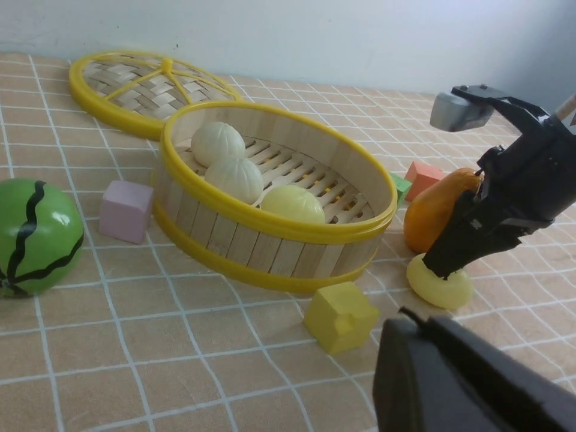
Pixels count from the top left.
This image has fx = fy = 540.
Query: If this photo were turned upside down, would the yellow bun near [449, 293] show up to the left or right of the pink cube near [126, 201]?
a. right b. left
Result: b
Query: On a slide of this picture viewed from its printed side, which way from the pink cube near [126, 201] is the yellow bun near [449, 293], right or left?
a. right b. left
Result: a
